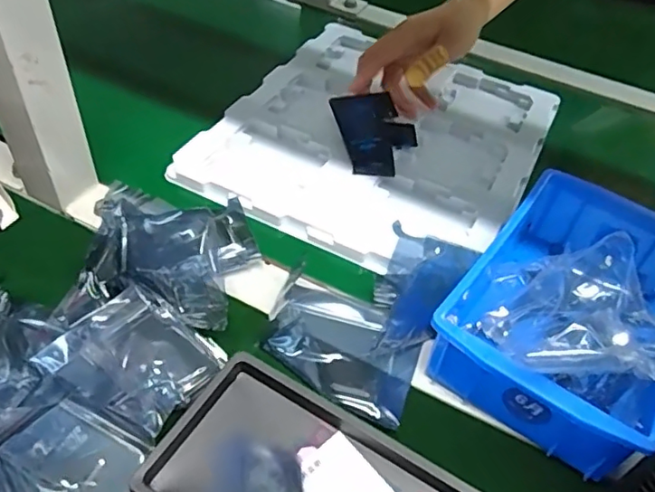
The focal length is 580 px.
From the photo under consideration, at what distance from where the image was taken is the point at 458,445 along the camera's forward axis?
0.36 metres

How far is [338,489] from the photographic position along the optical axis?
0.29m

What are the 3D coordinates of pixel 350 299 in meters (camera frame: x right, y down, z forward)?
(0.017, 0.039, 0.420)

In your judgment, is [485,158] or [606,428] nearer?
[606,428]

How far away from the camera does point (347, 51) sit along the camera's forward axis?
0.67 m

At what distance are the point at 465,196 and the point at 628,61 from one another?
0.41 metres

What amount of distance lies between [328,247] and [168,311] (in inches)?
5.34

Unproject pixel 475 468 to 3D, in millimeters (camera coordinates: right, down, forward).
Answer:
(89, 134, 348)

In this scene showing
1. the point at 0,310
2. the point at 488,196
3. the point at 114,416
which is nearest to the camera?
the point at 114,416

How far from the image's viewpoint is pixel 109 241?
409 mm

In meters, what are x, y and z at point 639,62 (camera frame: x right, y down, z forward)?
(0.399, -0.235, 0.738)

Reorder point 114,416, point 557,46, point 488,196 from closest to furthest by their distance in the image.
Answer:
point 114,416 → point 488,196 → point 557,46

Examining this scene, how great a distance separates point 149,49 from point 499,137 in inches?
16.30

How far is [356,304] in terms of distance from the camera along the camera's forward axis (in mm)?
418

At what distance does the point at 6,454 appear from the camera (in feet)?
1.04

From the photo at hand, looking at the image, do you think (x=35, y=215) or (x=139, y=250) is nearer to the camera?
(x=139, y=250)

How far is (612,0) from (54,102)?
78.4 cm

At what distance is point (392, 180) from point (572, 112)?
0.66 metres

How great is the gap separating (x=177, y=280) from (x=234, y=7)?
48.5 centimetres

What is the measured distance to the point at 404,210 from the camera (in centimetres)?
49.8

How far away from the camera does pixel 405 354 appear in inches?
15.48

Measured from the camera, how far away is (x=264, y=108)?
565 millimetres
